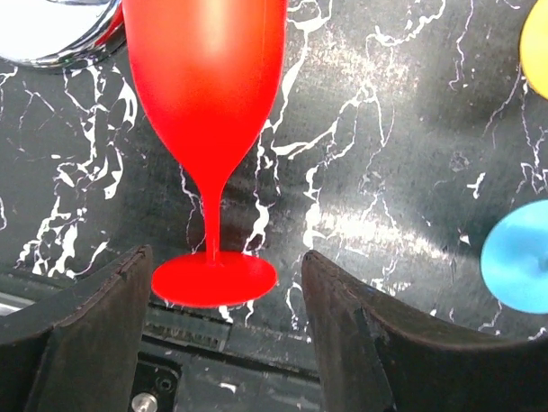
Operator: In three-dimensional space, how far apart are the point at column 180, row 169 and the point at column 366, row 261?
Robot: About 13.8 centimeters.
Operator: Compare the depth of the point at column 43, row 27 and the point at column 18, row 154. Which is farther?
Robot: The point at column 18, row 154.
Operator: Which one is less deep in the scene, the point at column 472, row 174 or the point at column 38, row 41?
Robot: The point at column 38, row 41.
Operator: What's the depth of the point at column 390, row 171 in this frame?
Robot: About 25.4 centimeters.
